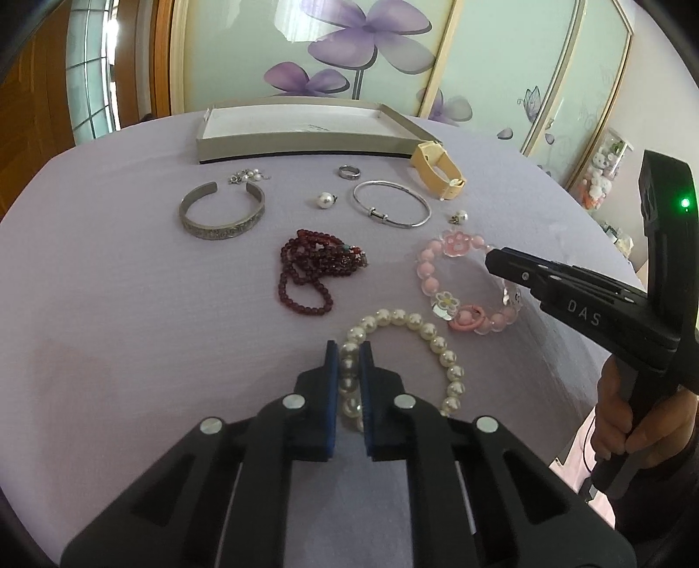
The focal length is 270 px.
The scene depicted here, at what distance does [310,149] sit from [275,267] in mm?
168

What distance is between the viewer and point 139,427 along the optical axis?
8.2 centimetres

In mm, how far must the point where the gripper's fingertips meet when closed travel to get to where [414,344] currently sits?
38

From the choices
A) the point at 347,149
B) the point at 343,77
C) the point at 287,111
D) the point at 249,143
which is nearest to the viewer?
the point at 249,143

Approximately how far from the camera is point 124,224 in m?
0.155

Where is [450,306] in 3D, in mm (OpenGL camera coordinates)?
(63, -13, -156)

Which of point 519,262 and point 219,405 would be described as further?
point 519,262

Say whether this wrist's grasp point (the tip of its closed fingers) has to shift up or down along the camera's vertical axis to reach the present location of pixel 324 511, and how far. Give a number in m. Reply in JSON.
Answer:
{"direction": "down", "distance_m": 0.059}

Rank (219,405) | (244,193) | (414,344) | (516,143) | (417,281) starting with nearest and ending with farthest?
(219,405) < (414,344) < (417,281) < (244,193) < (516,143)

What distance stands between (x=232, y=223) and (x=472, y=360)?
0.569 ft

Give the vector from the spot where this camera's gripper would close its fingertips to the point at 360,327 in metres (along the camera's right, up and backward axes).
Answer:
(0.006, 0.013, -0.007)

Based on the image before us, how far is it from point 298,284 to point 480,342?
11.7cm

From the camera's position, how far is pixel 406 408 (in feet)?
0.234

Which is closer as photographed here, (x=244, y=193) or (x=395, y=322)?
(x=395, y=322)

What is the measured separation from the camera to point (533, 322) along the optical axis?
0.171m

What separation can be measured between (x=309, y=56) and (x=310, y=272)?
77.3cm

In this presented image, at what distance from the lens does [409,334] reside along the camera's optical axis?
0.474 feet

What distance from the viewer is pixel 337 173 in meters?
0.244

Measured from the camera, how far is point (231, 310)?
133mm

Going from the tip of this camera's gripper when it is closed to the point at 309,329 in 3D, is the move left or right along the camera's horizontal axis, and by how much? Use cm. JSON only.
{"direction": "left", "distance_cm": 2.0}

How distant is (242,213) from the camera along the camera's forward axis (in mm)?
183

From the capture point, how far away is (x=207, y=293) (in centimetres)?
13.6

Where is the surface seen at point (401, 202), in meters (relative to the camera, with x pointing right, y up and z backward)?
(0.048, 0.074, -0.232)

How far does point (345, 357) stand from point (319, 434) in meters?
0.062

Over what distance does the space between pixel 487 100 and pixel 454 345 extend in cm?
123.3

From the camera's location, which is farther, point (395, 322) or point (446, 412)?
point (395, 322)

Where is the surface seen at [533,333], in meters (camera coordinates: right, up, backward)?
(0.139, -0.036, -0.164)
